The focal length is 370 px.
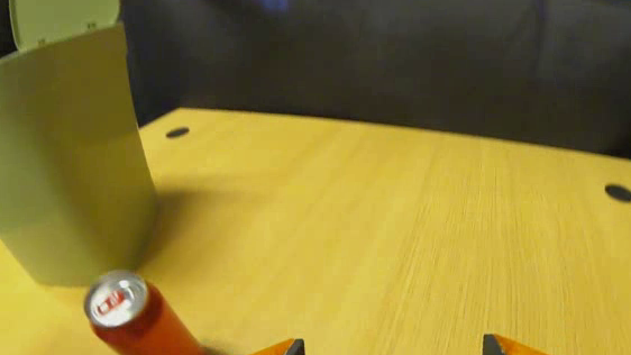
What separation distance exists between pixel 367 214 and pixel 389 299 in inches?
5.69

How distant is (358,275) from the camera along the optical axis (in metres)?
0.340

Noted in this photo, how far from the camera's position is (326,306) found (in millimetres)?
310

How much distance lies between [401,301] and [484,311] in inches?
3.09

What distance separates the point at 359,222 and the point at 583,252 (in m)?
0.272

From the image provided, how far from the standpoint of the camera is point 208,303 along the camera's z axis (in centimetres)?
32.0

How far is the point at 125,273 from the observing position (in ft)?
0.711

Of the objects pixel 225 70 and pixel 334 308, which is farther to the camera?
pixel 225 70

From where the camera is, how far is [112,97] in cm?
31.9

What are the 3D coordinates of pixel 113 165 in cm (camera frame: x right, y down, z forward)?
(-21.2, -1.5, 33.3)

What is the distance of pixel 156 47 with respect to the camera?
0.788 meters

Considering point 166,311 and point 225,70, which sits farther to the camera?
point 225,70

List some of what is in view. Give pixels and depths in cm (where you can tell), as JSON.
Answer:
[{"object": "red pop can", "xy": [143, 328], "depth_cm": 19.0}, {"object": "wooden table", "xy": [440, 244], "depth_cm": 36.9}, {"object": "bin", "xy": [54, 154]}]

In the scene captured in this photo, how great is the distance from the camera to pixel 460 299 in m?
0.296

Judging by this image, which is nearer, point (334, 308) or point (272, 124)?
point (334, 308)

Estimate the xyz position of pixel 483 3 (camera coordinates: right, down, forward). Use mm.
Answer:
(263, -338, 490)

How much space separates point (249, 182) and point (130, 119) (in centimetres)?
20.7

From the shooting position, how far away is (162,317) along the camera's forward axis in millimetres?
207
